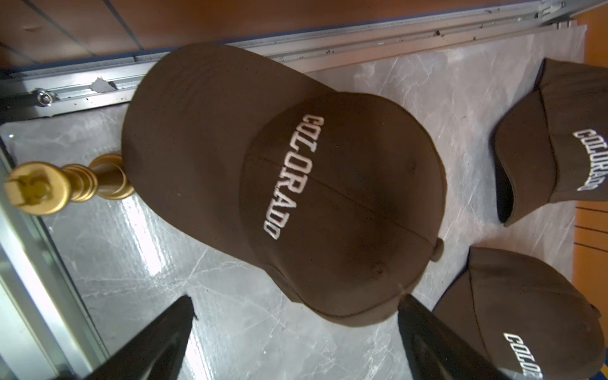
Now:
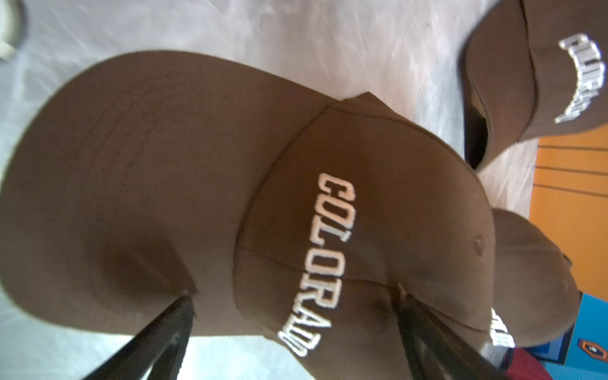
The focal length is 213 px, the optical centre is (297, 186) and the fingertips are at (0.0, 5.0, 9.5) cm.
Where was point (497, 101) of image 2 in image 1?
[520, 171]
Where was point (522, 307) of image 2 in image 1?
[546, 341]
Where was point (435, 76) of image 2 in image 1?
[470, 149]
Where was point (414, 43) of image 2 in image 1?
[454, 128]
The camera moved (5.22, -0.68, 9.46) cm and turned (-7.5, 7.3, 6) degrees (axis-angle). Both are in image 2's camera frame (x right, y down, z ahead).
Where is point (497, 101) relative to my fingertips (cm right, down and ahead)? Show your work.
In image 1: (520, 171)
Lens distortion: small
With the camera's turn undone = (520, 171) rotated by (7.5, -7.3, -6) degrees = (470, 126)
Shift in x = 470 - 497 = -27 px
Pixels from centre = 470 - 297 = 173 px
Depth = (focal length × move right - pixels from centre × move ahead) / shift = (213 × 5.22 - 173 × 9.46) / (-27) = (1111.86 - 1636.58) / (-27) = -524.72 / (-27) = 19.4 cm
Right of the camera ≈ 18.3 cm
Down from the camera ≈ -7.2 cm
Offset = (right, down, depth) - fingertips = (18.3, -7.2, 19.4) - (0.0, 5.0, 9.5) = (18.3, -12.2, 9.9) cm
Would the fingertips close on that exact spot? no
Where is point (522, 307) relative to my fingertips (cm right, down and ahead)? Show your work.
In image 1: (546, 341)
Lens distortion: small, but non-square pixels can throw off triangulation
Depth by eye ≈ 20.5 cm
Right of the camera ≈ 21.7 cm
Down from the camera ≈ 10.9 cm
Offset = (right, down, depth) - fingertips = (21.7, 10.9, 20.5) - (0.0, 5.0, 9.5) = (21.7, 5.9, 11.0) cm
Would the fingertips close on that exact spot? no
